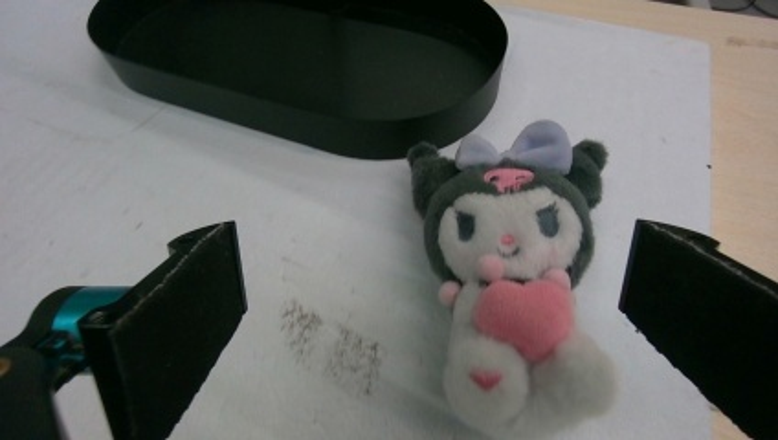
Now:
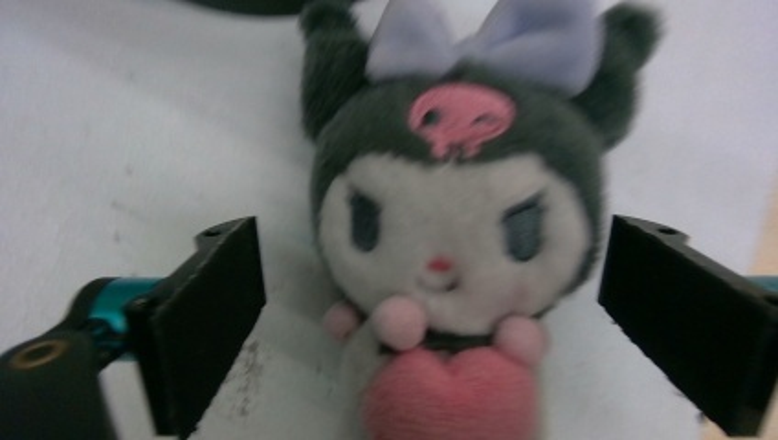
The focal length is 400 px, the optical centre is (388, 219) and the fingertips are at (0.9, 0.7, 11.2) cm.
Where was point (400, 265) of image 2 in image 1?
[488, 240]
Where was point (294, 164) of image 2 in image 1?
[398, 234]
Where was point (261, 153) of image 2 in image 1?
[377, 229]
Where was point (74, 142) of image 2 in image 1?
[261, 224]
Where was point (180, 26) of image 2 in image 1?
[328, 165]
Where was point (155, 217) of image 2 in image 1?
[309, 265]
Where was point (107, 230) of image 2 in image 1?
[278, 273]
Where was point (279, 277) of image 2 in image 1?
[391, 302]
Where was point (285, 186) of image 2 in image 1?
[394, 247]
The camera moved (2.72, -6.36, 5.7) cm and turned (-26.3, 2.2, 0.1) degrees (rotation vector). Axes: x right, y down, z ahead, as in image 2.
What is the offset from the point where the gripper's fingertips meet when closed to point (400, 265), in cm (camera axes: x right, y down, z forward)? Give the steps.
Match in image 1: (488, 240)
Lens distortion: small
Without the rotation = (488, 240) rotated by (26.3, -2.2, -0.1) degrees = (479, 47)
Parallax in y = 47 - 265 = -218 px
Pixels from centre = 47 - 219 = -172 px
Depth = (focal length * move down - pixels from centre * move ahead) / parallax = (400 * (-6.36) - (-172) * 5.7) / (-218) = (-2544 - (-980.4)) / (-218) = -1563.6 / (-218) = 7.2 cm
Right of the camera = (x - centre x) * depth / focal length = (400 - 388) * 7.2 / 400 = 0.2 cm
Down from the camera = (y - centre y) * depth / focal length = (265 - 219) * 7.2 / 400 = 0.8 cm
Offset = (right, down, depth) - fingertips = (0.2, 0.8, 7.2) - (0.9, 0.7, 11.2) = (-0.7, 0.1, -4.0) cm
If I closed now, would that point be between the fingertips? maybe
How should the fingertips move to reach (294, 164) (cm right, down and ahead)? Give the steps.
Match in image 1: (398, 234)
Lens distortion: small
Without the rotation = (398, 234) rotated by (26.3, -2.2, -0.1) degrees = (382, 40)
Parallax in y = 40 - 164 = -124 px
Pixels from centre = 40 - 219 = -179 px
Depth = (focal length * move down - pixels from centre * move ahead) / parallax = (400 * (-6.36) - (-179) * 5.7) / (-124) = (-2544 - (-1020.3)) / (-124) = -1523.7 / (-124) = 12.3 cm
Right of the camera = (x - centre x) * depth / focal length = (294 - 388) * 12.3 / 400 = -2.9 cm
Down from the camera = (y - centre y) * depth / focal length = (164 - 219) * 12.3 / 400 = -1.7 cm
Offset = (right, down, depth) - fingertips = (-2.9, -1.7, 12.3) - (0.9, 0.7, 11.2) = (-3.8, -2.4, 1.1) cm
If I closed now, would that point be between the fingertips? no
